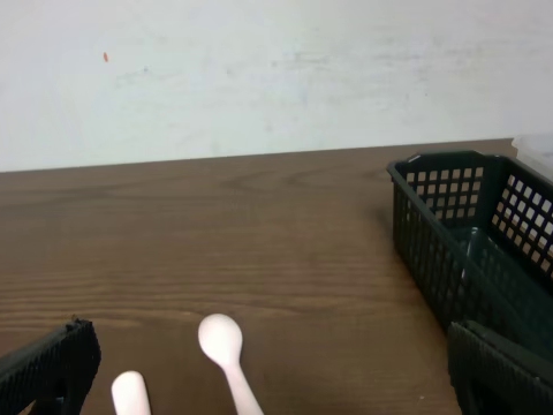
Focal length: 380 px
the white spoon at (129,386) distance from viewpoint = 26.8 cm
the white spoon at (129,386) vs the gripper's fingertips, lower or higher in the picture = lower
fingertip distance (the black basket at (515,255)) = 35.4 cm
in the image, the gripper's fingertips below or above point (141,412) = above
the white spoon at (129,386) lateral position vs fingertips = left by 9.9 cm
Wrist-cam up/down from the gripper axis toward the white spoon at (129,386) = down
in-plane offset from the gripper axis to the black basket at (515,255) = right by 23.8 cm, down by 12.5 cm
